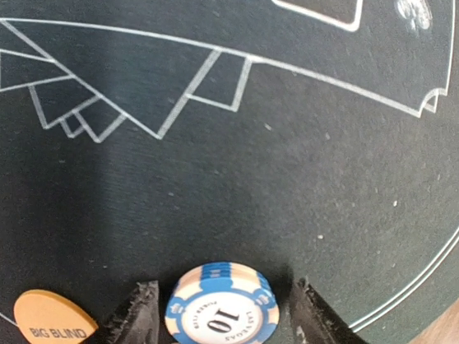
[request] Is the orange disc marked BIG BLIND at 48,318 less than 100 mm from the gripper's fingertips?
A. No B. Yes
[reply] B
